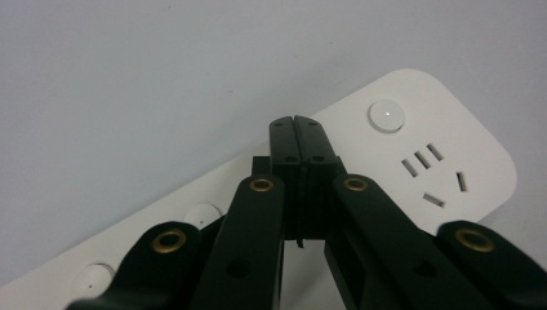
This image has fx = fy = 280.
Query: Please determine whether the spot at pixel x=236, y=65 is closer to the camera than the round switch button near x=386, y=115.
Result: No
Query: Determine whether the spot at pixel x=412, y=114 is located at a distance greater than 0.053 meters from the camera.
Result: Yes
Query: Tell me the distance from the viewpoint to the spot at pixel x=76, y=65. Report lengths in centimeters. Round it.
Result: About 17 centimeters
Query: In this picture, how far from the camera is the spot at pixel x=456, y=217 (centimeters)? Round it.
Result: About 10 centimeters
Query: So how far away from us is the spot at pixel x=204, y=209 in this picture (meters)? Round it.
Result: About 0.11 meters
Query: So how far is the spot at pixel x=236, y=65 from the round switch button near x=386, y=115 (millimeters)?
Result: About 94 millimeters
